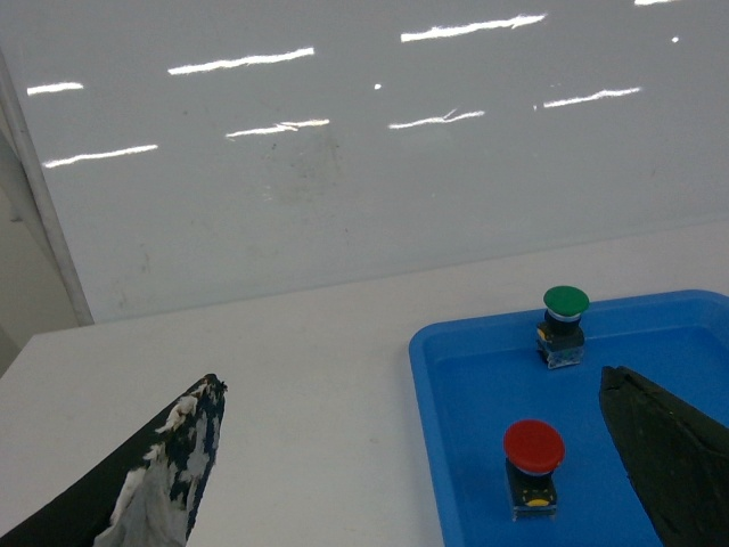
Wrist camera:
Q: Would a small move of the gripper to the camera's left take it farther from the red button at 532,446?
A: Yes.
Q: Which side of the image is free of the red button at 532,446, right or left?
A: Left.
